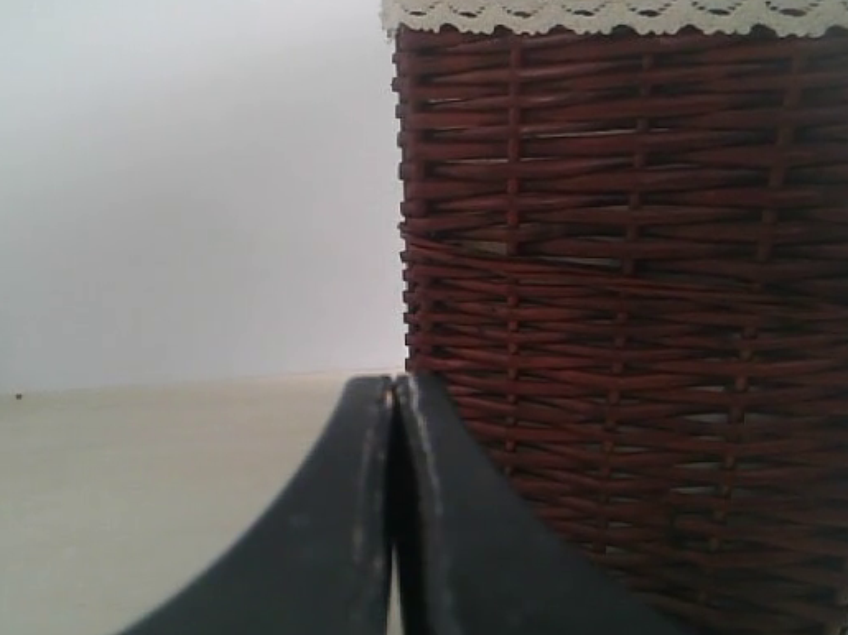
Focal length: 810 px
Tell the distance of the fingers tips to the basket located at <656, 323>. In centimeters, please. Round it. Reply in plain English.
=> 14 centimeters from the fingertips.
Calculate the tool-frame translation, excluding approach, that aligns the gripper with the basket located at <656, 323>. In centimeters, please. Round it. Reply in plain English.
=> Move 8 centimeters to the right and 4 centimeters down.
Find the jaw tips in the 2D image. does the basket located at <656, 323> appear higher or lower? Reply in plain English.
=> The basket located at <656, 323> is higher in the 2D image.
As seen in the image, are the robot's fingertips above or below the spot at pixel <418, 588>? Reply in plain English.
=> In the image, the robot's fingertips are above the spot at pixel <418, 588>.
